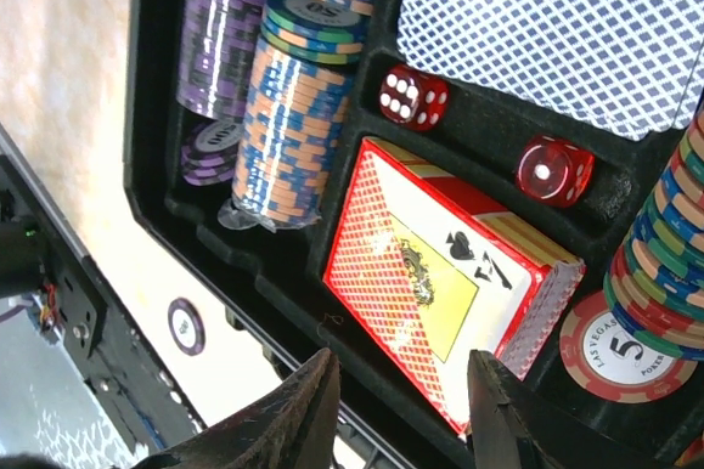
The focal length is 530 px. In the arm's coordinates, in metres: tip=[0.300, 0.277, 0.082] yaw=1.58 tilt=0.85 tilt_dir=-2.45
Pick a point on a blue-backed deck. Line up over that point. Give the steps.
Blue-backed deck: at (585, 46)
Going straight down, the gripper lands at: (454, 334)
Gap right in the picture ~ 0.032 m
Gap up in the picture ~ 0.085 m
Picture right, in the arm's axes = (cos(yaw), sin(yaw)) = (cos(1.58), sin(1.58)) = (-0.009, 1.000)
Picture up, in the arm's axes = (-sin(yaw), cos(yaw)) = (-1.000, -0.009)
Move = gap right * picture right + gap up * picture up = 0.032 * (-0.009, 1.000) + 0.085 * (-1.000, -0.009) = (-0.085, 0.031) m
Target = tip + move = (0.300, 0.277) + (-0.085, 0.031) = (0.215, 0.308) m
Length of the move = sqrt((-0.085)**2 + 0.031**2) = 0.090 m
Lined up to begin with (within 0.02 m)? 0.090 >= 0.02, so no
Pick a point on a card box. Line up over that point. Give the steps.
Card box: at (427, 283)
Going straight down, the gripper lands at: (454, 334)
Gap right in the picture ~ -0.014 m
Gap up in the picture ~ 0.014 m
Picture right, in the arm's axes = (cos(yaw), sin(yaw)) = (cos(1.58), sin(1.58)) = (-0.009, 1.000)
Picture up, in the arm's axes = (-sin(yaw), cos(yaw)) = (-1.000, -0.009)
Move = gap right * picture right + gap up * picture up = -0.014 * (-0.009, 1.000) + 0.014 * (-1.000, -0.009) = (-0.014, -0.014) m
Target = tip + move = (0.300, 0.277) + (-0.014, -0.014) = (0.286, 0.263) m
Length of the move = sqrt((-0.014)**2 + (-0.014)**2) = 0.01980 m
Lined up to begin with (within 0.02 m)? 0.01980 < 0.02, so yes
